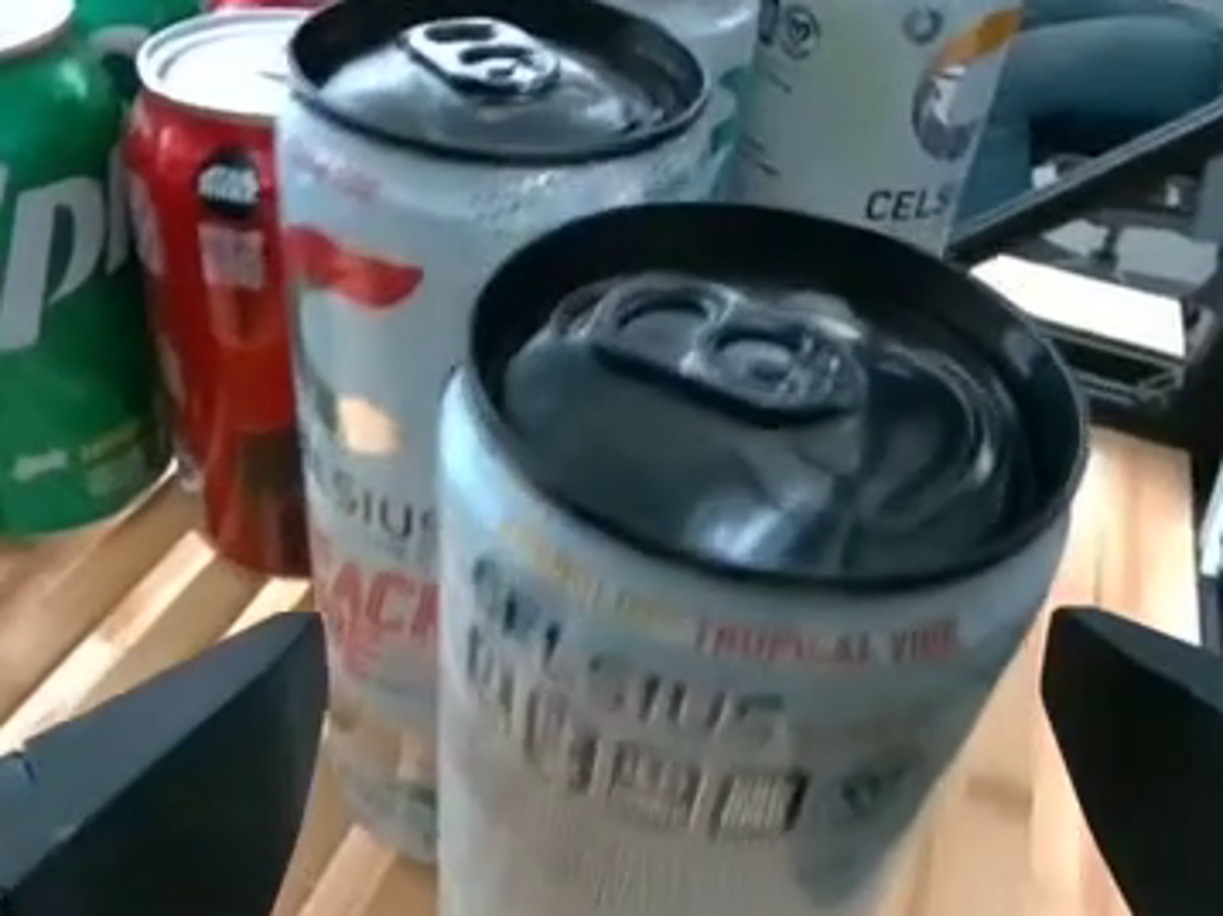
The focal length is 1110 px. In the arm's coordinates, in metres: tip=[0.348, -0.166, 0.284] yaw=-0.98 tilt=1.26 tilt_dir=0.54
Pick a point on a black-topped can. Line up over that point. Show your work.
Black-topped can: pixel (766, 432)
Going straight down, the gripper lands at: (697, 663)
Offset right in the image: about 0.002 m
Offset up in the image: about 0.005 m
Image right, in the arm's axes = (cos(yaw), sin(yaw)) = (cos(-0.98), sin(-0.98)) = (0.557, -0.830)
Image up, in the arm's axes = (-sin(yaw), cos(yaw)) = (0.830, 0.557)
Move = offset right * image right + offset up * image up = 0.002 * (0.557, -0.830) + 0.005 * (0.830, 0.557) = (0.005, 0.001) m
Goal = tip + move = (0.348, -0.166) + (0.005, 0.001) = (0.353, -0.165) m
Length of the move = sqrt(0.005^2 + 0.001^2) = 0.005 m
Already lined up (within 0.02 m)? 0.005 < 0.02, so yes
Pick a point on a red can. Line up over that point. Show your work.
Red can: pixel (213, 63)
Going straight down, the gripper lands at: (697, 663)
Offset right in the image: about -0.087 m
Offset up in the image: about 0.147 m
Image right, in the arm's axes = (cos(yaw), sin(yaw)) = (cos(-0.98), sin(-0.98)) = (0.557, -0.830)
Image up, in the arm's axes = (-sin(yaw), cos(yaw)) = (0.830, 0.557)
Move = offset right * image right + offset up * image up = -0.087 * (0.557, -0.830) + 0.147 * (0.830, 0.557) = (0.074, 0.154) m
Goal = tip + move = (0.348, -0.166) + (0.074, 0.154) = (0.422, -0.012) m
Length of the move = sqrt(0.074^2 + 0.154^2) = 0.171 m
Already lined up (within 0.02 m)? 0.171 >= 0.02, so no
